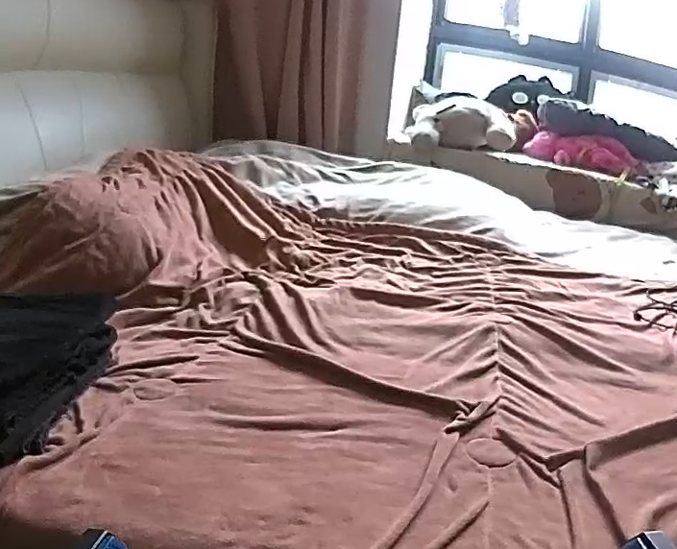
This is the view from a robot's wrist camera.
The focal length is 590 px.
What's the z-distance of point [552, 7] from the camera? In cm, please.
251.9cm

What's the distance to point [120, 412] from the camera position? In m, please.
0.583m

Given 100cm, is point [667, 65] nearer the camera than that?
No

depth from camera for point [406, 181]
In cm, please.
165.4cm

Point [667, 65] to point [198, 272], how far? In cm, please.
259.2cm

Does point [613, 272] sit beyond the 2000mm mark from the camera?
No

